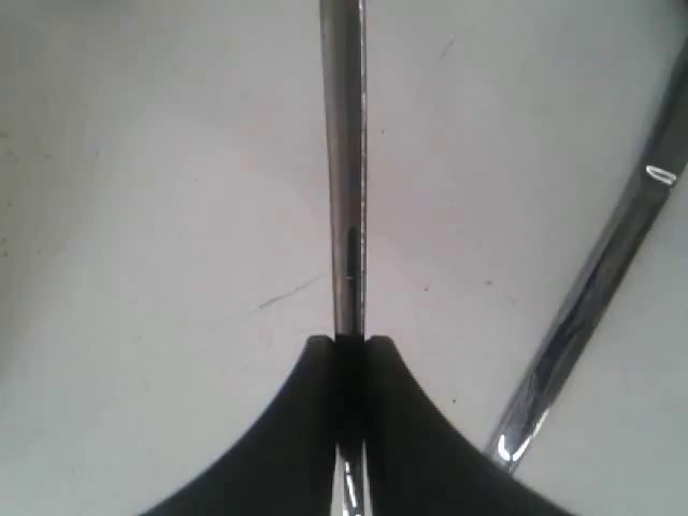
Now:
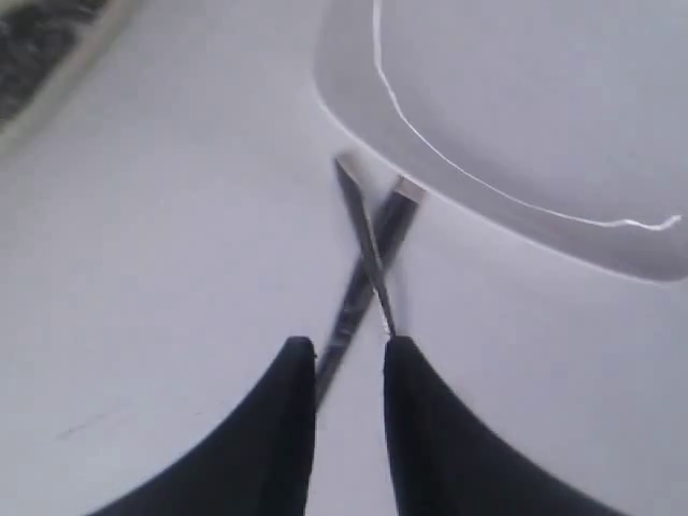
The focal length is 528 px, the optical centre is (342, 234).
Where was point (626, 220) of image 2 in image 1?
out of view
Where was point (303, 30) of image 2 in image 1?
out of view
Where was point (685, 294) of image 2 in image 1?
out of view
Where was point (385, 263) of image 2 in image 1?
out of view
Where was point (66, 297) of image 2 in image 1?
[249, 122]
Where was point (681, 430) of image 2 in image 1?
out of view
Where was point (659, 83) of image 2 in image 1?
out of view
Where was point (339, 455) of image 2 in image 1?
[646, 355]
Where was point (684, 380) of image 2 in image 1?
out of view
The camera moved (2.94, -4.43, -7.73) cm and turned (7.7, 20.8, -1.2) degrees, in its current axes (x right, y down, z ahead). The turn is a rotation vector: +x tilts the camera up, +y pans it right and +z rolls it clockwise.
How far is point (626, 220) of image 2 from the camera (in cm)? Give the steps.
Same point in image 1: out of view, so can't triangulate
Depth by eye ≈ 27.6 cm
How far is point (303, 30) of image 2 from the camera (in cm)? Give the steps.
Same point in image 1: out of view, so can't triangulate
Depth by eye ≈ 26.5 cm
